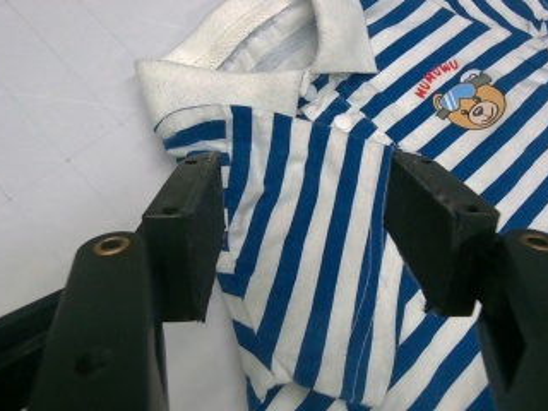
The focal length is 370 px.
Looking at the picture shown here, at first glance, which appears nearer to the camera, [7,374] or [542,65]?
[7,374]

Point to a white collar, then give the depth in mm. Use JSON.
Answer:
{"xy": [266, 59], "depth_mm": 197}

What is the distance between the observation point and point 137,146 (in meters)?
0.18

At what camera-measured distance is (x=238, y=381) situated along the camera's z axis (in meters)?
0.15

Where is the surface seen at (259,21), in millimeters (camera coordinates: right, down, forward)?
(-8, -98, 197)

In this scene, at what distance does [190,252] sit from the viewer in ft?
0.27

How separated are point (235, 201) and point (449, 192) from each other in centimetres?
9.7

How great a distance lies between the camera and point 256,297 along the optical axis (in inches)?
6.04

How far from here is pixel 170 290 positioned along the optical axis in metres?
0.08

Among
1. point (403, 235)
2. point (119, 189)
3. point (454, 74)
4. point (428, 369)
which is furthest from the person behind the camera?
point (454, 74)

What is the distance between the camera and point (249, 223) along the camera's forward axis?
166 millimetres

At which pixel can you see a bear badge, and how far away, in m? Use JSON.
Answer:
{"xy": [464, 96], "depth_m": 0.205}

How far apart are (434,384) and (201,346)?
10.0 centimetres

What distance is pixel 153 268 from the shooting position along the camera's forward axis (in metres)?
0.08

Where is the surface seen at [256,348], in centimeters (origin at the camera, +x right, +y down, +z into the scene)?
(-0.7, 5.6, 14.7)

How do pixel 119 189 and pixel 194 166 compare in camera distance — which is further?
pixel 119 189

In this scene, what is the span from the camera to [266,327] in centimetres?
14.9

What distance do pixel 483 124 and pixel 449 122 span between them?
1.9 cm
